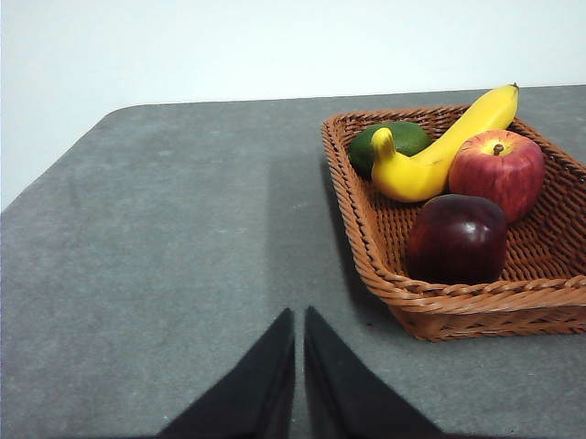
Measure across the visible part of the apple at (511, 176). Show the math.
True span ≈ 6.5 cm
Edge pixels: (461, 150), (539, 191)
Apparent span = sqrt((539 - 461)^2 + (191 - 150)^2) = 88 px
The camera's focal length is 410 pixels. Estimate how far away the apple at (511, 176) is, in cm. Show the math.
Depth = focal length * true span / apparent span = 410 * 6.5 / 88 = 30.3 cm
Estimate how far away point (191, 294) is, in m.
0.30
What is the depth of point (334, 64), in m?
0.68
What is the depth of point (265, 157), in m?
0.50
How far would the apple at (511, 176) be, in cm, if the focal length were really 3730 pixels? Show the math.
Depth = focal length * true span / apparent span = 3730 * 6.5 / 88 = 275.5 cm
